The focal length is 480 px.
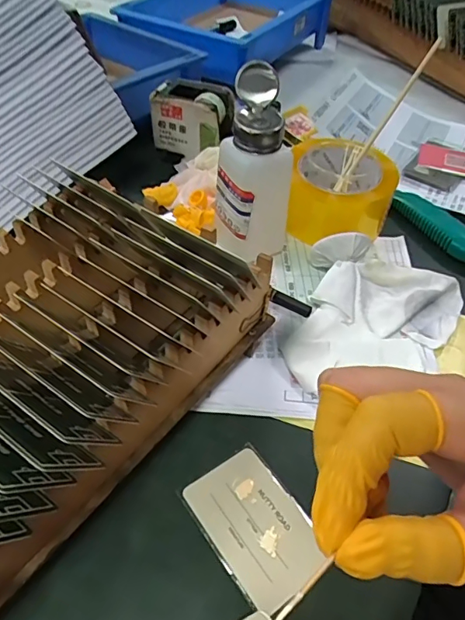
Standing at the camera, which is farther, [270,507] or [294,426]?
[294,426]

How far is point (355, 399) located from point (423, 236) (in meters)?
0.350

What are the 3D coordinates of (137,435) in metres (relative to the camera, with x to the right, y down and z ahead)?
(-0.059, 0.078, 0.297)

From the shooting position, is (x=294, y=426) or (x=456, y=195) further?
(x=456, y=195)

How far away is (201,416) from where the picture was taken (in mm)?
335

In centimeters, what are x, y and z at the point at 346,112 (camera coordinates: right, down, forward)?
(13.3, -23.0, 56.0)

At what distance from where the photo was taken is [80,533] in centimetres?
27.4

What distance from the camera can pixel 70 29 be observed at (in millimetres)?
424

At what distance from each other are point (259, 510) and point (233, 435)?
0.053m

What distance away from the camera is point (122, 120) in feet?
1.561

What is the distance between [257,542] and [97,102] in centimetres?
40.3

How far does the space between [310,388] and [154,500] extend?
0.433 feet

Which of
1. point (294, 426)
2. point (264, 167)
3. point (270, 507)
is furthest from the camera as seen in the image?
point (264, 167)

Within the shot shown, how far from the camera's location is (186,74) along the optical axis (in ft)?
1.783

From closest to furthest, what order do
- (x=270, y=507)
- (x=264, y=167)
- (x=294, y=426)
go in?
(x=270, y=507), (x=294, y=426), (x=264, y=167)

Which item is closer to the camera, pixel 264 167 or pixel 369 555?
pixel 369 555

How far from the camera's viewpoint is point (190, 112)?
493 millimetres

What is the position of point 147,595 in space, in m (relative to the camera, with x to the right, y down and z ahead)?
(-0.046, 0.156, 0.259)

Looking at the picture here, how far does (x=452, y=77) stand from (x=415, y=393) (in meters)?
0.651

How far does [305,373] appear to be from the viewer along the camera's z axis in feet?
1.153

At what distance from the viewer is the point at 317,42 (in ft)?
2.531

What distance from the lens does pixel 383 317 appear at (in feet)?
1.304

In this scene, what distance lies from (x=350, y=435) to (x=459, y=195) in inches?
17.75
